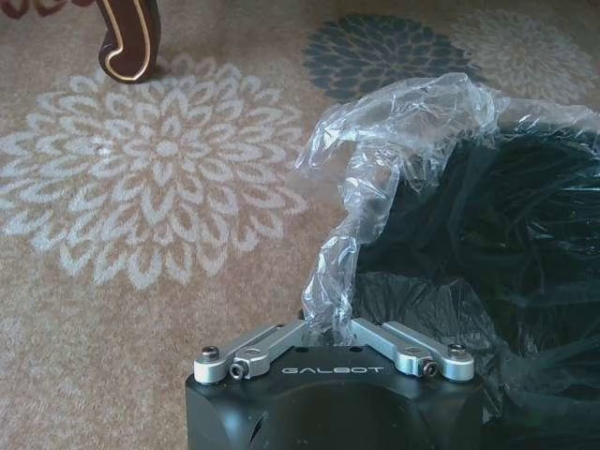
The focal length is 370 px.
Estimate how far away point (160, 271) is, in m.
0.457
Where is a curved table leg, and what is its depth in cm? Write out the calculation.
Position in the image: (129, 46)
Edge pixels: (103, 41), (158, 41)
Span in pixels = 158 − 103 = 55 px
Physical span ≈ 8.7 cm
Distance from the camera = focal length × physical span / span in pixels = 370 × 8.7 / 55 = 58.5 cm
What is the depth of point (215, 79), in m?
0.641
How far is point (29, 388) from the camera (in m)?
0.375
